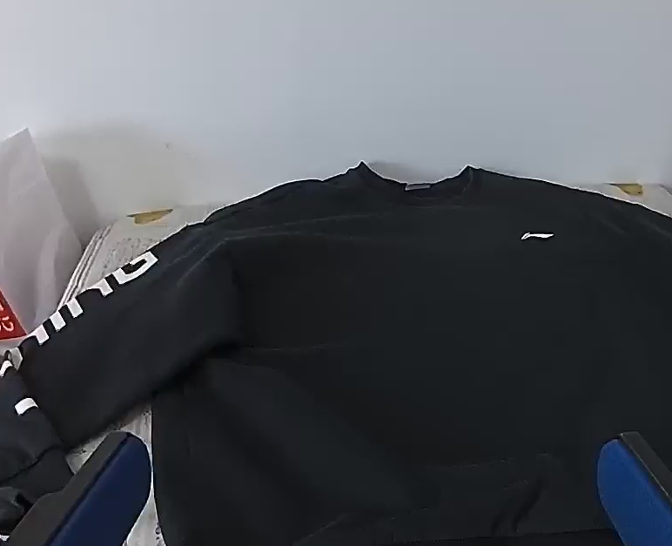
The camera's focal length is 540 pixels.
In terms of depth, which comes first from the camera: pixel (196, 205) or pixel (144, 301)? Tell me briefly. I'd say pixel (144, 301).
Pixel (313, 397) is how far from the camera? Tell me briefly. I'd say 42 centimeters.
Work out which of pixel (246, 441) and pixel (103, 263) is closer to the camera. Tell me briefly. I'd say pixel (246, 441).
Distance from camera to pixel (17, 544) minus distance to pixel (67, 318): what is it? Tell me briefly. -46 centimeters, approximately.
